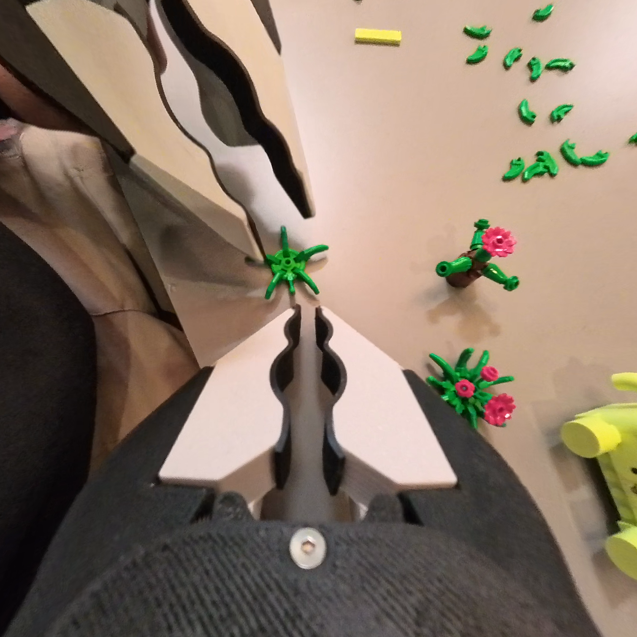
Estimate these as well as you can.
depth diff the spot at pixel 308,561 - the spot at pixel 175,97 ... -156 mm.
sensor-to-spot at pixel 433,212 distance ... 191 mm.
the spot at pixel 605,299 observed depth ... 180 mm.
